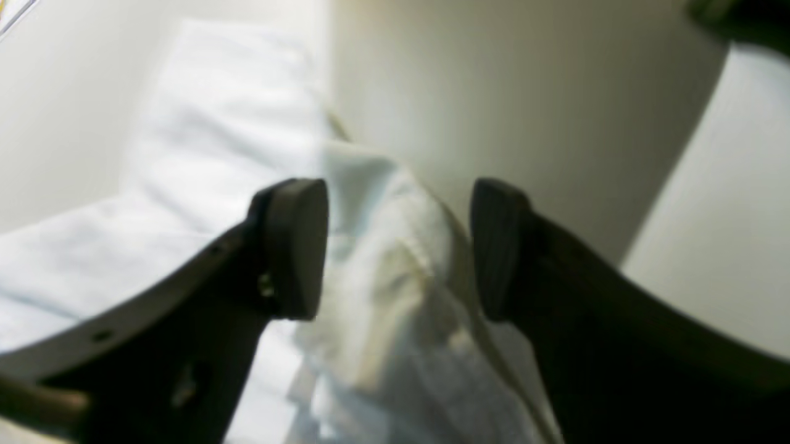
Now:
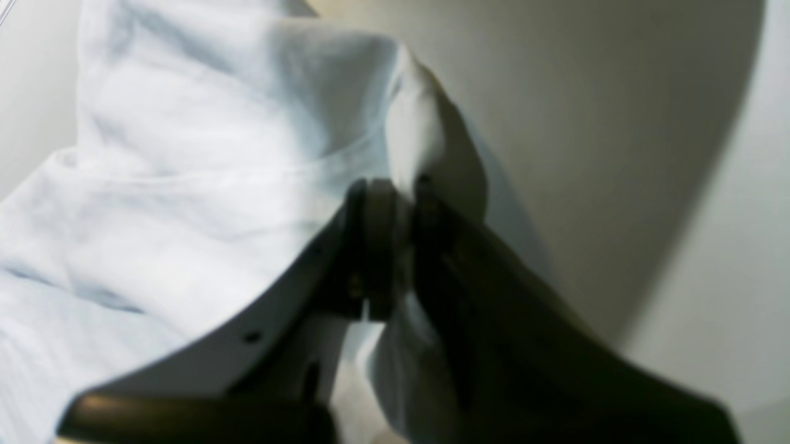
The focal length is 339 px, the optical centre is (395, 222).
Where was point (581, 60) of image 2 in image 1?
[534, 200]
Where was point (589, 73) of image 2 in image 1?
[539, 210]
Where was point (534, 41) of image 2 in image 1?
[504, 180]
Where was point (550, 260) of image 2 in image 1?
[507, 337]
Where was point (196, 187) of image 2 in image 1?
hidden
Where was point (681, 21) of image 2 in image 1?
[597, 187]
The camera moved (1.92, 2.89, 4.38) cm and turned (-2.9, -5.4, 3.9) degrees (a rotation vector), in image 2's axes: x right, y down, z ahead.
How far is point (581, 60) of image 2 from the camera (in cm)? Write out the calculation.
Match in image 1: (534, 200)
Lens distortion: small
With the camera's turn undone = (534, 200) rotated by (2.9, 5.4, -3.9) degrees = (571, 170)
Parallax in y = 170 − 60 = 110 px
Pixels from centre = 170 − 222 = -52 px
Depth = (focal length × move down − pixels from centre × move ahead) / parallax = (339 × 2.89 − (-52) × 4.38) / 110 = (979.71 − (-227.76)) / 110 = 1207.47 / 110 = 11.0 cm
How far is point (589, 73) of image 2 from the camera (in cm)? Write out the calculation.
Match in image 1: (539, 210)
Lens distortion: small
With the camera's turn undone = (539, 210) rotated by (2.9, 5.4, -3.9) degrees = (577, 180)
Parallax in y = 180 − 73 = 107 px
Pixels from centre = 180 − 222 = -42 px
Depth = (focal length × move down − pixels from centre × move ahead) / parallax = (339 × 2.89 − (-42) × 4.38) / 107 = (979.71 − (-183.96)) / 107 = 1163.67 / 107 = 10.9 cm
